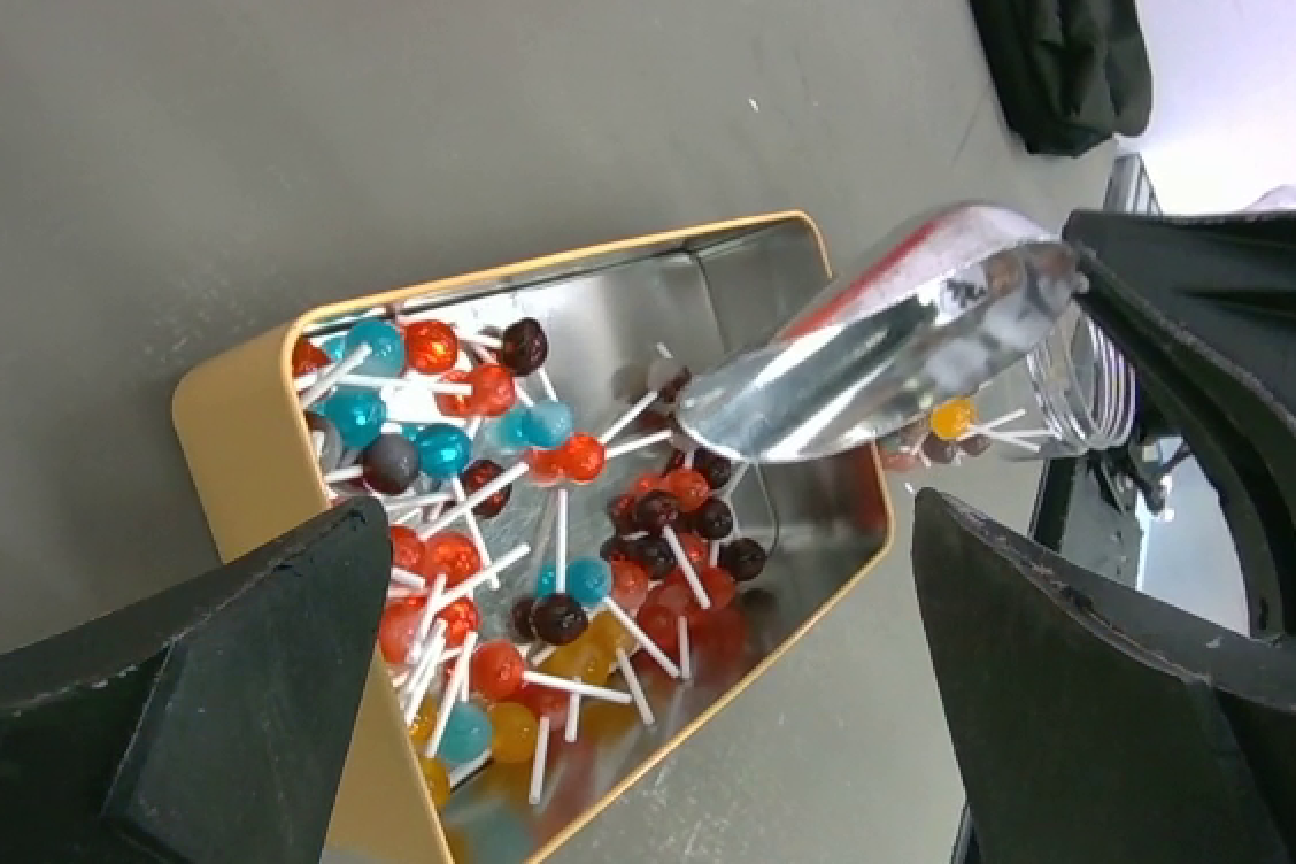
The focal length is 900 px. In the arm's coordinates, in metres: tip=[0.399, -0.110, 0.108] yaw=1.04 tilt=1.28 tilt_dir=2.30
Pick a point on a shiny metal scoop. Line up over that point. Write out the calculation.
Shiny metal scoop: pixel (963, 290)
Spot straight below the gripper: (405, 553)
Offset right in the image ≈ 0.096 m
Offset up in the image ≈ 0.065 m
Image right, in the arm's axes = (cos(yaw), sin(yaw)) = (cos(1.04), sin(1.04)) = (0.506, 0.862)
Image up, in the arm's axes = (-sin(yaw), cos(yaw)) = (-0.862, 0.506)
Move = offset right × image right + offset up × image up = 0.096 × (0.506, 0.862) + 0.065 × (-0.862, 0.506) = (-0.007, 0.116) m
Goal = tip + move = (0.399, -0.110) + (-0.007, 0.116) = (0.392, 0.006) m
Length of the move = √((-0.007)² + 0.116²) = 0.116 m
Lined up before moving (within 0.02 m)? 0.116 ≥ 0.02, so no
